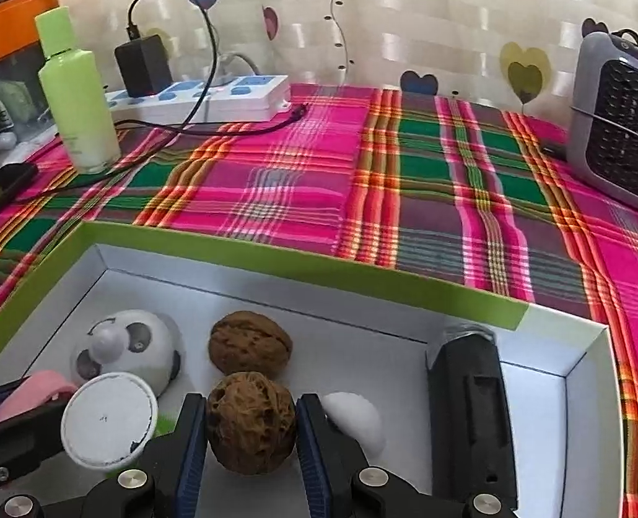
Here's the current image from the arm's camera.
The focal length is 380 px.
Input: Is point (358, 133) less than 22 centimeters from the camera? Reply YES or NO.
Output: NO
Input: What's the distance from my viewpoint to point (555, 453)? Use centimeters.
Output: 11.1 centimeters
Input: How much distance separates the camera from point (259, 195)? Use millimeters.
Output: 233 millimeters
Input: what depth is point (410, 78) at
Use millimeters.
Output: 393 millimeters
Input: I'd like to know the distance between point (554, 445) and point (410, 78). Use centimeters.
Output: 38.9 centimeters
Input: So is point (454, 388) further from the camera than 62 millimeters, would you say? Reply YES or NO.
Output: YES
